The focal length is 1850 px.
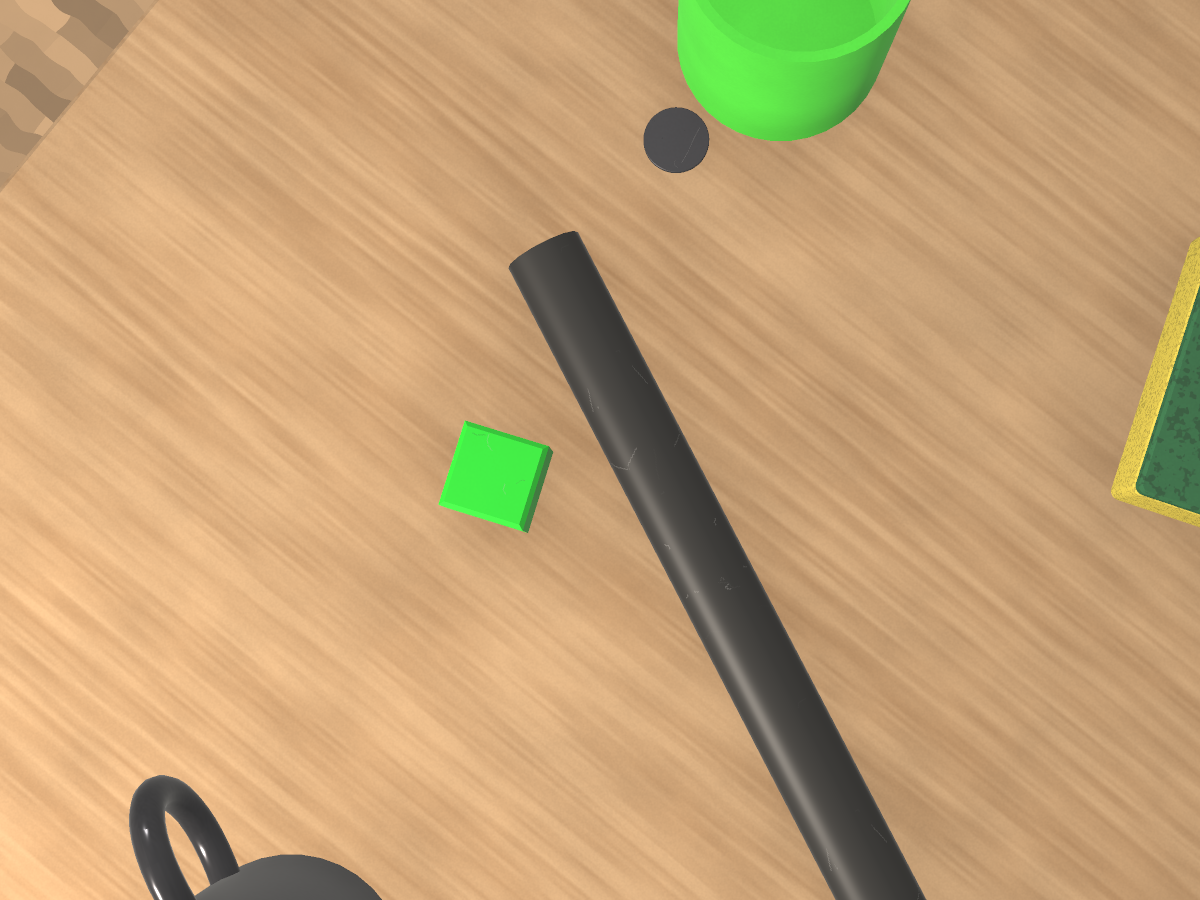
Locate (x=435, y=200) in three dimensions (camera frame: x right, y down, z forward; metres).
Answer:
(-0.054, -0.082, 0.605)

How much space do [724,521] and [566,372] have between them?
0.224 ft

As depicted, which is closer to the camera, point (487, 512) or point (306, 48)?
point (487, 512)

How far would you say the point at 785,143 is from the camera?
60.3 centimetres

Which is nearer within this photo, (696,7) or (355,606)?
(696,7)

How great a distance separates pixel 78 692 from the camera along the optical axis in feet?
1.958

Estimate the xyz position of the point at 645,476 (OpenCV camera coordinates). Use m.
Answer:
(0.014, 0.008, 0.572)

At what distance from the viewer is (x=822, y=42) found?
23.67 inches

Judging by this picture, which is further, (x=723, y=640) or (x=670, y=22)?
(x=670, y=22)

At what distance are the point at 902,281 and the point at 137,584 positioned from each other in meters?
0.267

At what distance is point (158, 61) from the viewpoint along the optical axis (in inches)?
24.08

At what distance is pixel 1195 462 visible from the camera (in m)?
0.555

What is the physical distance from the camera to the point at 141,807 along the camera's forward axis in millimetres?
519

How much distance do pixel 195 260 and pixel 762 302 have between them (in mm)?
186

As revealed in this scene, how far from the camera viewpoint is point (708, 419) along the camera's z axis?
0.597 meters

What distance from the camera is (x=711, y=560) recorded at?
0.569 m

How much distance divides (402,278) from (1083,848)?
28.4 cm
